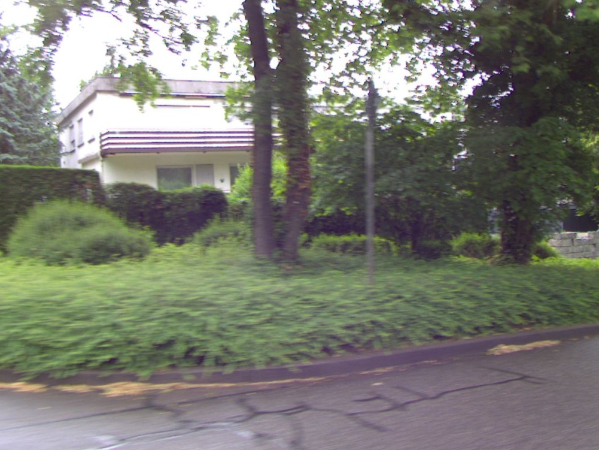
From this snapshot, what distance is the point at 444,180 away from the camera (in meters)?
11.2

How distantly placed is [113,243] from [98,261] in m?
0.94

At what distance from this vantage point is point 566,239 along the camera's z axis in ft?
74.1

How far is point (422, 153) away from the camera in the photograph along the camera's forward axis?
13.4 meters

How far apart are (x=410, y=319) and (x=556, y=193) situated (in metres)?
7.07

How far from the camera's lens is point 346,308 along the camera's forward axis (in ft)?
22.4

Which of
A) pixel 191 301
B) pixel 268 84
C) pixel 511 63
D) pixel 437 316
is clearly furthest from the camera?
pixel 511 63

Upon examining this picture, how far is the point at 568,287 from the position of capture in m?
9.93

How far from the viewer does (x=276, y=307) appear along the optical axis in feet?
21.1

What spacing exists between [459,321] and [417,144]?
5.53 metres

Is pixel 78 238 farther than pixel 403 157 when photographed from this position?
No

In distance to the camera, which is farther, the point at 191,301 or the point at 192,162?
the point at 192,162

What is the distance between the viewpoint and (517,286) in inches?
363

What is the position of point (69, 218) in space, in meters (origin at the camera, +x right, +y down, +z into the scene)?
(-4.42, -0.12, 10.88)

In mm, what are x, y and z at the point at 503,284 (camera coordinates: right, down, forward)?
(2889, 813, 8983)

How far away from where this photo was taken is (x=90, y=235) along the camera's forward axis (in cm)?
977

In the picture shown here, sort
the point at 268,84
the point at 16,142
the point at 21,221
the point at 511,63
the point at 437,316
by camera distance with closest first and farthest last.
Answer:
the point at 437,316 → the point at 268,84 → the point at 21,221 → the point at 511,63 → the point at 16,142

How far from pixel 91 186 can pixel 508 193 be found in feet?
29.5

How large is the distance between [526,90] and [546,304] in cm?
489

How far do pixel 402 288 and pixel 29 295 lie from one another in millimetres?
4447

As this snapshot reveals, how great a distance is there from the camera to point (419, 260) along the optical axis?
10.5m

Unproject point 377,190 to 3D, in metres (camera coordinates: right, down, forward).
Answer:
(1.35, -0.60, 10.77)

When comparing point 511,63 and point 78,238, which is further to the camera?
point 511,63
